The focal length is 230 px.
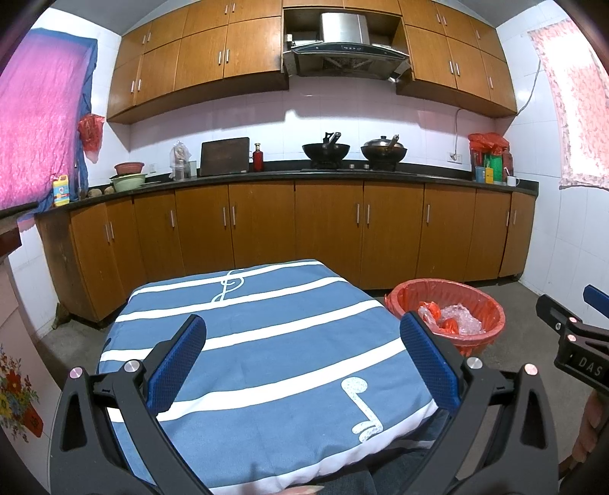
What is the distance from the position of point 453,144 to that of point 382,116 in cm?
69.6

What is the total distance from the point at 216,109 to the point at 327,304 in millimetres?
1890

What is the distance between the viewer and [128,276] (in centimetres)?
126.0

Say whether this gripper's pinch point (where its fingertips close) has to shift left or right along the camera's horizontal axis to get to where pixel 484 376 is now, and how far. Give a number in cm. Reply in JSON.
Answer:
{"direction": "right", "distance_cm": 6.0}

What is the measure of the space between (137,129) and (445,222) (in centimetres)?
273.8

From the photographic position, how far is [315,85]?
5.075 ft

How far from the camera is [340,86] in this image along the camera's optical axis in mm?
1541

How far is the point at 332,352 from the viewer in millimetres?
335

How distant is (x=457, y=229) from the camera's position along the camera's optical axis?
1.265 meters

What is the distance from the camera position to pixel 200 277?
60.3 cm

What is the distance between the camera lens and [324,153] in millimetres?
1364

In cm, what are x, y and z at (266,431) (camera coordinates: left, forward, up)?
(4.2, 19.9, -20.5)

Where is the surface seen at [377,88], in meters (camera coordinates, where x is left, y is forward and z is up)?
(-0.598, 1.524, 1.288)

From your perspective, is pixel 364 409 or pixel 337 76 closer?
pixel 364 409

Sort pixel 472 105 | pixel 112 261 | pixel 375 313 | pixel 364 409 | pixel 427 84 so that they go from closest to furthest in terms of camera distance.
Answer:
pixel 364 409 → pixel 375 313 → pixel 112 261 → pixel 427 84 → pixel 472 105

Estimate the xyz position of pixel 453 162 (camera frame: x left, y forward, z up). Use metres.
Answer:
(-1.292, 1.642, 0.741)

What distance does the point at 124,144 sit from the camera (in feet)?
5.347

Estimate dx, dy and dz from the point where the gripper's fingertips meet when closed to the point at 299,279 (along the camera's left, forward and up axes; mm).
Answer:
(11, 459, -45)

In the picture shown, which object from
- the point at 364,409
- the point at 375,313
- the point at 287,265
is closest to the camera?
the point at 364,409

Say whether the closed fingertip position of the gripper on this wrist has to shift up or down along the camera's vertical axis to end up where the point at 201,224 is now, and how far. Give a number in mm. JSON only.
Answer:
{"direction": "up", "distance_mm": 175}

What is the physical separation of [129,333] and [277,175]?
1.061 m

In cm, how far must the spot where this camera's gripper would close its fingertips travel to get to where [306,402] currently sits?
19.3

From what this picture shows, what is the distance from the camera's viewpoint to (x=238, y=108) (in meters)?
1.624

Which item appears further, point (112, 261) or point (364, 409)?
point (112, 261)

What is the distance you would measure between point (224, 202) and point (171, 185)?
1.263ft

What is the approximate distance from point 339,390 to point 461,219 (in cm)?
141.5

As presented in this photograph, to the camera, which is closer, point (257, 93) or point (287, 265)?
point (287, 265)
